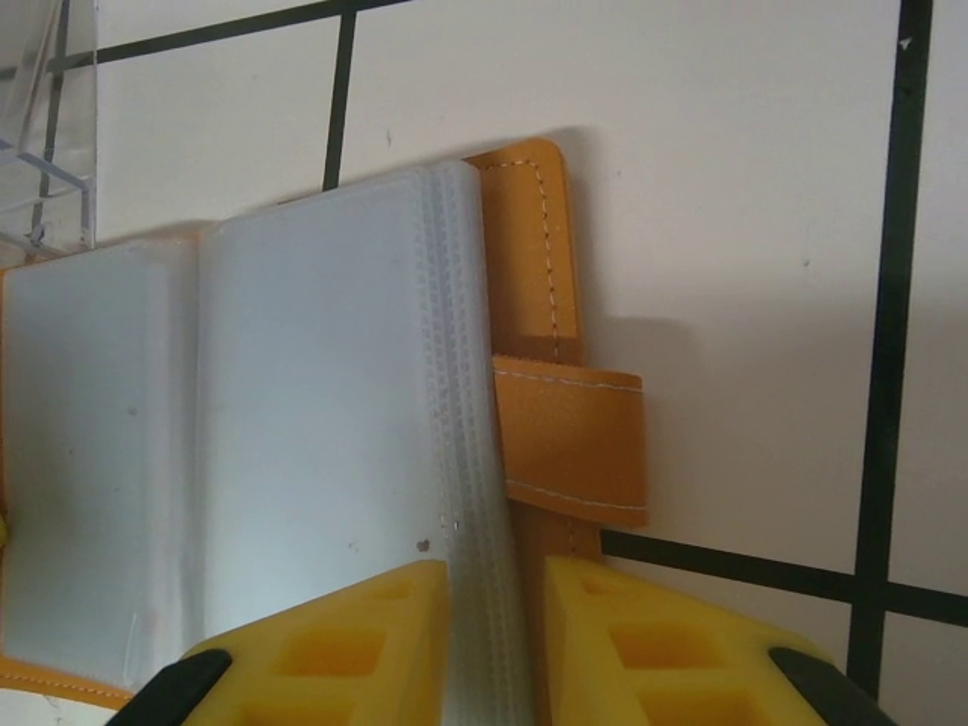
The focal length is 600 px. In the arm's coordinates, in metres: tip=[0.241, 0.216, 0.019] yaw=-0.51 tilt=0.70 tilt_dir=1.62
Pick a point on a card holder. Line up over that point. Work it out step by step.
Card holder: at (301, 424)
Where the gripper would land: (496, 589)
Error right in the picture ~ -0.034 m
Error up in the picture ~ 0.027 m
Picture right, in the arm's axes = (cos(yaw), sin(yaw)) = (cos(-0.51), sin(-0.51)) = (0.873, -0.488)
Picture up, in the arm's axes = (-sin(yaw), cos(yaw)) = (0.488, 0.873)
Move = error right * picture right + error up * picture up = -0.034 * (0.873, -0.488) + 0.027 * (0.488, 0.873) = (-0.017, 0.040) m
Target = tip + move = (0.241, 0.216) + (-0.017, 0.040) = (0.224, 0.256) m
Distance to move = sqrt((-0.017)**2 + 0.040**2) = 0.043 m
Lined up before moving (within 0.02 m)? 0.043 >= 0.02, so no
